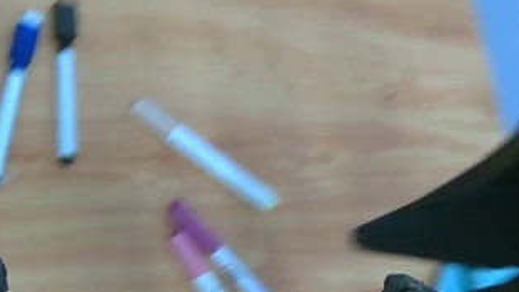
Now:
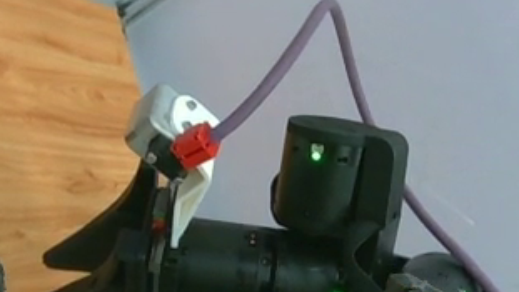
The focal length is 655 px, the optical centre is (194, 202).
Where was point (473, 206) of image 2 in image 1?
out of view
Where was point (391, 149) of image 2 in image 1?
moved
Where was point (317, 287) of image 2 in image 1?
moved
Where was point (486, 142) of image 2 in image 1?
out of view
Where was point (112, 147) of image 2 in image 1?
[432, 50]
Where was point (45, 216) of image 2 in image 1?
[356, 135]
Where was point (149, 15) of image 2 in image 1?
out of view
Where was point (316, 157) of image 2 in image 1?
moved
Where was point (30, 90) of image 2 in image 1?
out of view
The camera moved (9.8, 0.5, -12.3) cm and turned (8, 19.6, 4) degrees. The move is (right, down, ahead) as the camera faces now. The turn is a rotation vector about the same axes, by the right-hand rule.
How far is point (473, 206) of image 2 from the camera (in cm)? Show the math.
Match in image 1: out of view, so can't triangulate
Depth ~ 71.0 cm
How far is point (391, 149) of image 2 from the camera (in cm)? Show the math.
Match in image 1: it moved, so can't triangulate
Depth ~ 35.4 cm
